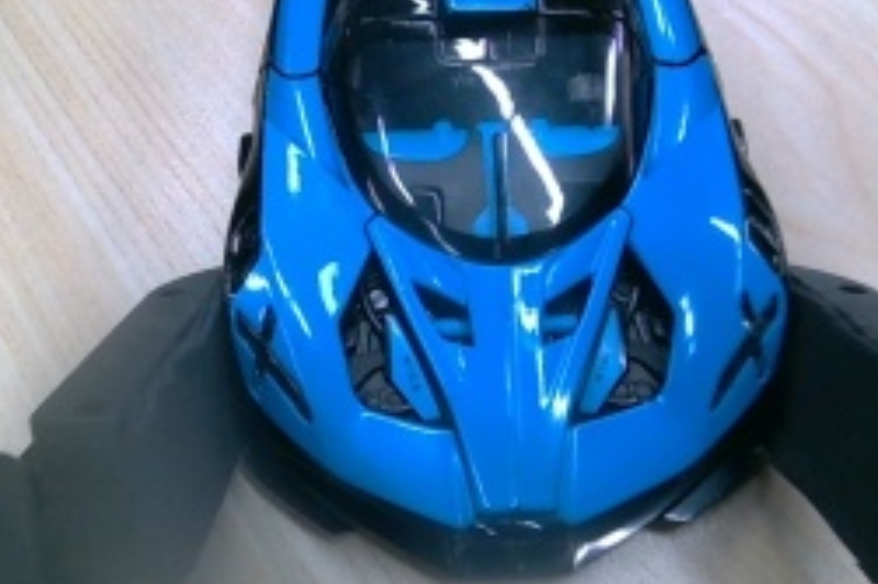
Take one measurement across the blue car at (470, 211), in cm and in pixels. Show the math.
Real size ≈ 6.0 cm
Endpoints: (236, 211), (771, 211)
Size in pixels = 771 - 236 = 535 px
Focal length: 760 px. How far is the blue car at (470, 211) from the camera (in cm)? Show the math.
Depth = focal length × real size / size in pixels = 760 × 6.0 / 535 = 8.5 cm
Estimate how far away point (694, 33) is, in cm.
9.6
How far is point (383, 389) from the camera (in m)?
0.078
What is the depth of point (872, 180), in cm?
12.4
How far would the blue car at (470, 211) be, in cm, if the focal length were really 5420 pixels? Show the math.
Depth = focal length × real size / size in pixels = 5420 × 6.0 / 535 = 60.8 cm
